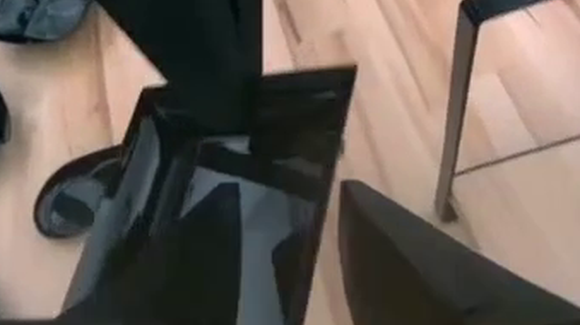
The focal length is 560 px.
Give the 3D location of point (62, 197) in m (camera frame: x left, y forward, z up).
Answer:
(0.148, 0.354, -0.023)

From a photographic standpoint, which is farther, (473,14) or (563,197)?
(563,197)

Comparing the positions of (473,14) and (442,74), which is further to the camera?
(442,74)

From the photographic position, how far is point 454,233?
32.0 cm

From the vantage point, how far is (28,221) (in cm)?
36.0

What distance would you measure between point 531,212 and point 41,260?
0.28 metres

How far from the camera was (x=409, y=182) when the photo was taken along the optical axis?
0.34 metres

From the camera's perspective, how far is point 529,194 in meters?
0.28

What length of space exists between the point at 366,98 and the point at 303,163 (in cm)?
25.8

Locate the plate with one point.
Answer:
(269,250)

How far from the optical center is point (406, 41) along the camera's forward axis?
0.38 m

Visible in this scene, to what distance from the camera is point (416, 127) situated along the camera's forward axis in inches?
13.83

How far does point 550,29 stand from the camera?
36.8 cm

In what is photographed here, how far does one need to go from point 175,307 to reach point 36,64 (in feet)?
1.35

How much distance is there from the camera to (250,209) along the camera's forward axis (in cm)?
11.3

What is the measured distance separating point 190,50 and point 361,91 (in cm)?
26.1

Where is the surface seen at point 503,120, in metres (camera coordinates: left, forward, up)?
(-0.128, 0.345, 0.026)

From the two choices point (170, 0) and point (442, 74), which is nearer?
point (170, 0)
